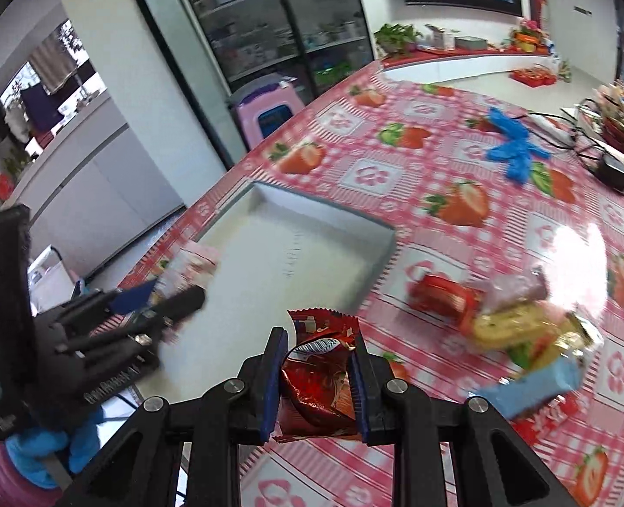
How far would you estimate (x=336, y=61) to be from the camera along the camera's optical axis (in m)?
1.310

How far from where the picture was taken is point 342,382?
93mm

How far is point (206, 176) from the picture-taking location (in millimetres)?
1168

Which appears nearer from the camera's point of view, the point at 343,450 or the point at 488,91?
the point at 343,450

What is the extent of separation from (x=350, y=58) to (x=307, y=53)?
28.1cm

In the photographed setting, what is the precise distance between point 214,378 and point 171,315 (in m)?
0.116

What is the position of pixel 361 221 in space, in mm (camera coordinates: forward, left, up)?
(263, -50, 32)

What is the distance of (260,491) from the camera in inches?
6.07

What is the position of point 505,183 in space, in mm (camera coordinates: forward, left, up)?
(274, -248, 93)

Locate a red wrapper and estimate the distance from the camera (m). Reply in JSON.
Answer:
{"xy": [320, 386], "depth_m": 0.089}

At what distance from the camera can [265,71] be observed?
4.004 feet

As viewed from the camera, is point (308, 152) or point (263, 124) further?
point (263, 124)

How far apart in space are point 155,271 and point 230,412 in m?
0.294

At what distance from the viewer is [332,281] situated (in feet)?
0.848

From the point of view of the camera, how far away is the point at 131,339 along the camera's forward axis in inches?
4.39

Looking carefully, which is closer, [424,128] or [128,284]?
[128,284]

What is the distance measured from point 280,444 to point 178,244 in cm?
26.0

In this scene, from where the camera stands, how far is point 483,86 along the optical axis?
1.524m
